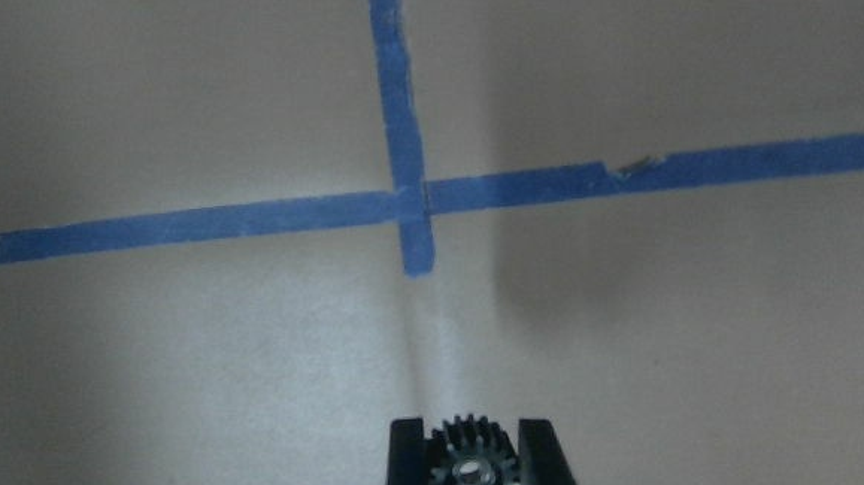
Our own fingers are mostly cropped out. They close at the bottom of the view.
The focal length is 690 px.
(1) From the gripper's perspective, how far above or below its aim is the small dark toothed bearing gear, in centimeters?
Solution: up by 0.5cm
